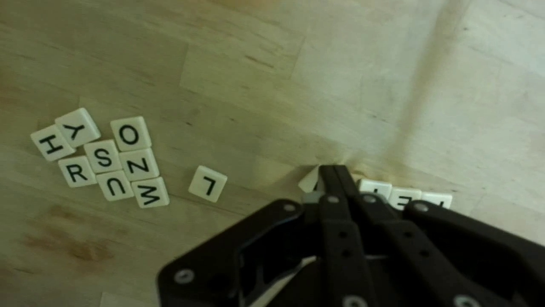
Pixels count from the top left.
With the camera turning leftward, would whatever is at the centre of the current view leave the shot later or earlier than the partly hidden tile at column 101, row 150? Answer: earlier
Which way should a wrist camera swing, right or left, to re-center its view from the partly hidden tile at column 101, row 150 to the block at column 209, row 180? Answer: right
